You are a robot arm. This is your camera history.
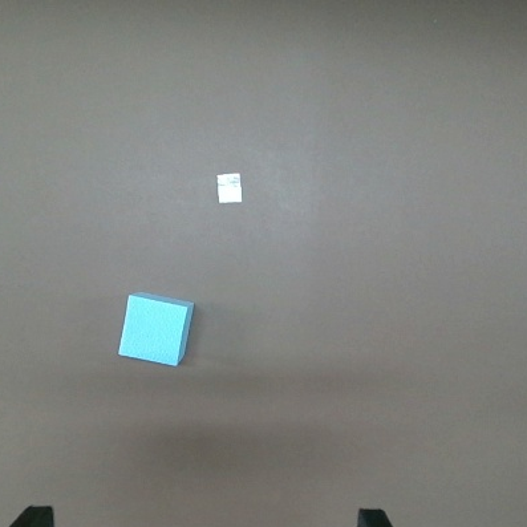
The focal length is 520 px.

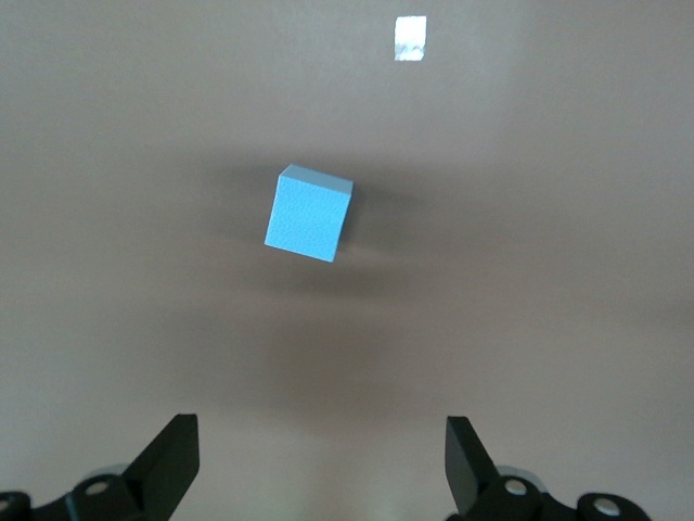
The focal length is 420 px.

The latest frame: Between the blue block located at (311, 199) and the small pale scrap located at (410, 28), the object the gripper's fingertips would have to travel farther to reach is the small pale scrap.
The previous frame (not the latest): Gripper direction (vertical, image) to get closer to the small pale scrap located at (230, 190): up.
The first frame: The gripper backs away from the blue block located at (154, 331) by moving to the right.
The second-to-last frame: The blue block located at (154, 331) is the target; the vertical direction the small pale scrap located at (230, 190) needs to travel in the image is down.
